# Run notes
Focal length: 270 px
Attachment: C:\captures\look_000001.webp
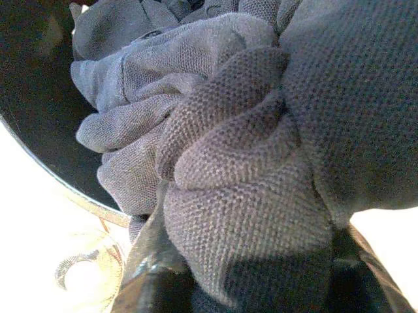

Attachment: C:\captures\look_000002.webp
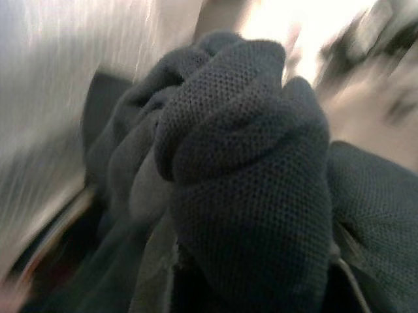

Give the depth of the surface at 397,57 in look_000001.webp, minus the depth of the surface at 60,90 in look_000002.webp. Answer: -12.4 centimetres
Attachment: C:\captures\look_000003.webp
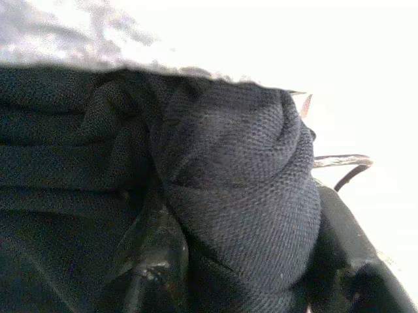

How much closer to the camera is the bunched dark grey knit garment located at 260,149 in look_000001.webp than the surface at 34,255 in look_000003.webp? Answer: 3.2 centimetres
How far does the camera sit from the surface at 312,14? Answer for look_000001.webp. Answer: 6.3 centimetres
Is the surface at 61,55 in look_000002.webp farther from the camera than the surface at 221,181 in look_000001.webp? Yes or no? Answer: Yes
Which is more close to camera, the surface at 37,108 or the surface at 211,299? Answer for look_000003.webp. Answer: The surface at 211,299
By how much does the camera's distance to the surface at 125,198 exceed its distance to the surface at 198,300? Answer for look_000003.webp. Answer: 2.5 centimetres
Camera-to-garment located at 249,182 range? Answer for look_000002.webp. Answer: 5.3 centimetres
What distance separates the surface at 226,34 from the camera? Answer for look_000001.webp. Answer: 7.7 centimetres
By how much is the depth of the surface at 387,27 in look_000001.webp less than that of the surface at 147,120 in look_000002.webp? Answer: 4.4 centimetres
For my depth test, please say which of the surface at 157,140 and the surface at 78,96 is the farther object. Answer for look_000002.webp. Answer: The surface at 78,96
